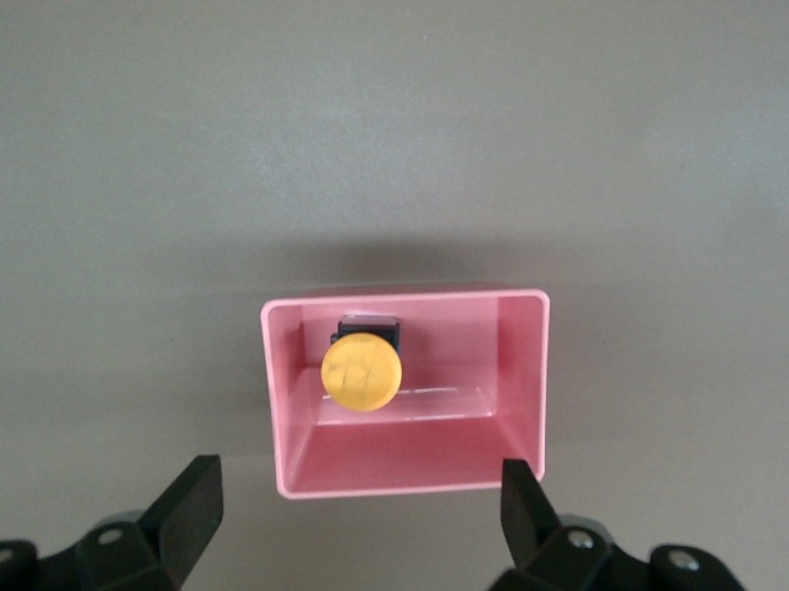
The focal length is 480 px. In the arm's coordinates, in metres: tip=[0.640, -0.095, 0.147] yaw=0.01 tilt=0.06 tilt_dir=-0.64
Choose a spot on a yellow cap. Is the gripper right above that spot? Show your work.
Yellow cap: pixel (363, 368)
Spot straight below the gripper: (367, 400)
Gap right in the image ≈ -0.002 m
Gap up in the image ≈ 0.016 m
Image right, in the arm's axes = (cos(yaw), sin(yaw)) = (cos(0.01), sin(0.01)) = (1.000, 0.010)
Image up, in the arm's axes = (-sin(yaw), cos(yaw)) = (-0.010, 1.000)
Move = gap right × image right + gap up × image up = -0.002 × (1.000, 0.010) + 0.016 × (-0.010, 1.000) = (-0.002, 0.016) m
New position = tip + move = (0.640, -0.095) + (-0.002, 0.016) = (0.638, -0.079) m
Distance to move = √((-0.002)² + 0.016²) = 0.016 m
Lined up (within 0.02 m)? 0.016 < 0.02, so yes
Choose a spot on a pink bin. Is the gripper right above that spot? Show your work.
Pink bin: pixel (466, 409)
Spot straight below the gripper: (367, 400)
Gap right in the image ≈ 0.066 m
Gap up in the image ≈ -0.040 m
Image right, in the arm's axes = (cos(yaw), sin(yaw)) = (cos(0.01), sin(0.01)) = (1.000, 0.010)
Image up, in the arm's axes = (-sin(yaw), cos(yaw)) = (-0.010, 1.000)
Move = gap right × image right + gap up × image up = 0.066 × (1.000, 0.010) + (-0.040) × (-0.010, 1.000) = (0.066, -0.039) m
New position = tip + move = (0.640, -0.095) + (0.066, -0.039) = (0.706, -0.134) m
Distance to move = √(0.066² + (-0.039)²) = 0.077 m
Lined up (within 0.02 m)? 0.077 ≥ 0.02, so no
